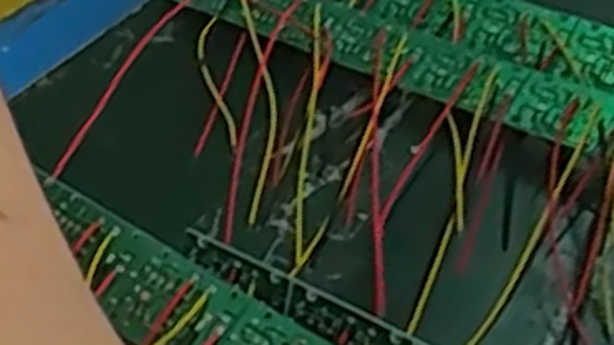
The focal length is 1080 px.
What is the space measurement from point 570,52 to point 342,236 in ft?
0.410

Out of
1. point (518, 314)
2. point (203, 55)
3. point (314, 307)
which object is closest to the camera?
point (314, 307)

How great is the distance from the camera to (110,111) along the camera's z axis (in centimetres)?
36.5

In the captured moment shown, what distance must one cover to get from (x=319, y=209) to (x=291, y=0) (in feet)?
0.345

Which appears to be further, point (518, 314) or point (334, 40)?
point (334, 40)

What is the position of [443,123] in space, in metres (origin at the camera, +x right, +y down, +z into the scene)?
(0.044, -0.016, 0.360)

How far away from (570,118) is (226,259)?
0.139 m

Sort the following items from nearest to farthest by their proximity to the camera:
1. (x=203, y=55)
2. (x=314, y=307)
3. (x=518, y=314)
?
(x=314, y=307) < (x=518, y=314) < (x=203, y=55)

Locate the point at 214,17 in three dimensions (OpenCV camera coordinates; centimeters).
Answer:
(-3.5, -5.8, 40.1)

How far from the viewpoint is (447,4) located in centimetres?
41.0

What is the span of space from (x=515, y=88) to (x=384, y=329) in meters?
0.140

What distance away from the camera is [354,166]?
1.150ft

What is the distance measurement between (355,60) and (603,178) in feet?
0.307

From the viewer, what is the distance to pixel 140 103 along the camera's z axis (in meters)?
0.371

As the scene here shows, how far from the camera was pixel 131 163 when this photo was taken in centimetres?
33.7

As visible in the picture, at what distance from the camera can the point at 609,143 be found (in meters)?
0.352

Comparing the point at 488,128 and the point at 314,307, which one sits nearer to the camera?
the point at 314,307

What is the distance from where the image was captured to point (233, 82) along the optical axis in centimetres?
37.5

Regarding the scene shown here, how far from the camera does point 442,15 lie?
411mm

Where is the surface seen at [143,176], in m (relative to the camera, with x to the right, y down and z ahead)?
(-0.051, 0.001, 0.330)

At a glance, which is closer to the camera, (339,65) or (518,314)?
(518,314)

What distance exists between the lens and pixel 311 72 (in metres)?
0.378

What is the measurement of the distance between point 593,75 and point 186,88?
140 mm
